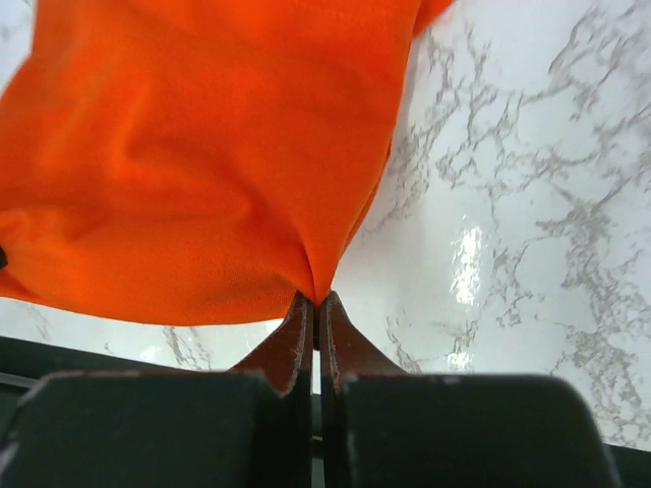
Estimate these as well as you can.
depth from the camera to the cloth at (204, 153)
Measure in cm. about 17.3 cm
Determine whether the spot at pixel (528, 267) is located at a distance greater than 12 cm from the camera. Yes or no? yes
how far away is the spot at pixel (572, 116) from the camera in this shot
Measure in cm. about 19.8 cm
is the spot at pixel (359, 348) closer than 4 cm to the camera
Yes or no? no
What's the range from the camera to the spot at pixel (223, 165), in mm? about 168 mm
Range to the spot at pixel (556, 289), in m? about 0.206 m
